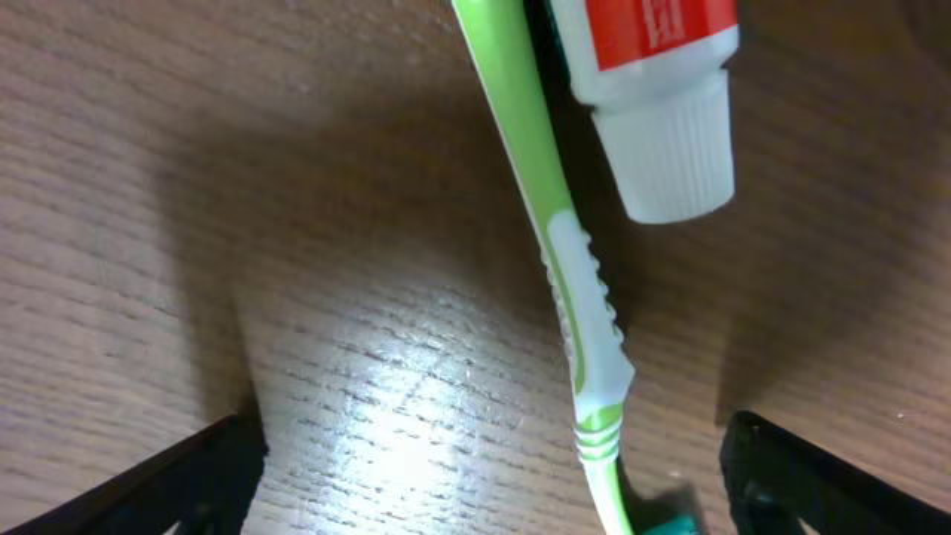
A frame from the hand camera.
To face the green toothbrush head-on, the arm should shift in its camera frame up.
Horizontally, the green toothbrush is offset from the gripper to the right.
From where the picture was taken, the green toothbrush is about 7.5 cm away.
